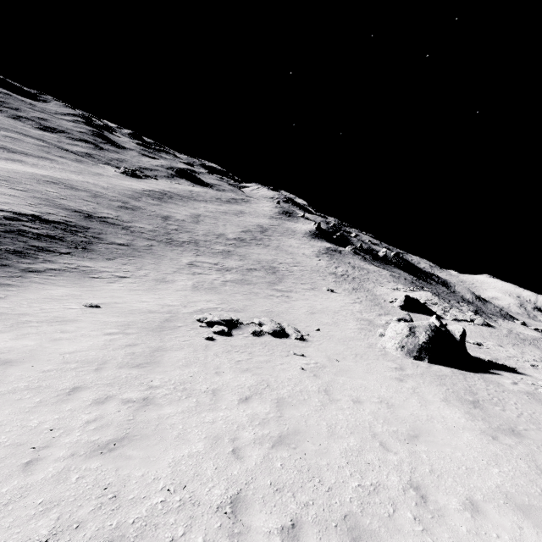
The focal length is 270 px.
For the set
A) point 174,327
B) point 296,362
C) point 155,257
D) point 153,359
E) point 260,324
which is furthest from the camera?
point 155,257

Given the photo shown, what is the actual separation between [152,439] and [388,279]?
6400 centimetres

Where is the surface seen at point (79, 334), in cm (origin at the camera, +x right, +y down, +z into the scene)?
(-863, 284, 1220)

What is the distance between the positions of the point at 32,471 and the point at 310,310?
22.6m

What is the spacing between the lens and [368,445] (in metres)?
7.54

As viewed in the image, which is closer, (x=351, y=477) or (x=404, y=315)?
(x=351, y=477)

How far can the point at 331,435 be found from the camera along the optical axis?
7.74 m

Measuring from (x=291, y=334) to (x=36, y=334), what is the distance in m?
12.5

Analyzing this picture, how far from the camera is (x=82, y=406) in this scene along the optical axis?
24.6ft

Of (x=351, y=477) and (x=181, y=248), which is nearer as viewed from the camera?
(x=351, y=477)

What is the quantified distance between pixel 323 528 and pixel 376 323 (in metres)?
23.7

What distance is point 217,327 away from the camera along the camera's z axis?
15688mm

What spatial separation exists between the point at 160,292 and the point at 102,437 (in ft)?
54.6

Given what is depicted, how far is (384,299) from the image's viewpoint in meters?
42.2

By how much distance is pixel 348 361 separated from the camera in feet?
46.6

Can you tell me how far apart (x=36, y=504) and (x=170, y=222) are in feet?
175

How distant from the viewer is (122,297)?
18.9 meters

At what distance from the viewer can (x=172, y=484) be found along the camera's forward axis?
5.45 m

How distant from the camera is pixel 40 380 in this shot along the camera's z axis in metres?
8.41

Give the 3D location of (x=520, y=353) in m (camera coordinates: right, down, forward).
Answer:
(24.35, 8.06, 26.45)

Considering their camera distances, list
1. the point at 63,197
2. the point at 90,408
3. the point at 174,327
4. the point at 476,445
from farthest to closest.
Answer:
the point at 63,197 > the point at 174,327 > the point at 476,445 > the point at 90,408

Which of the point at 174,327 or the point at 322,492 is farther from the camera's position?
the point at 174,327

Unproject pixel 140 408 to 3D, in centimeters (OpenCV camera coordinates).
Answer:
(-375, 395, 777)
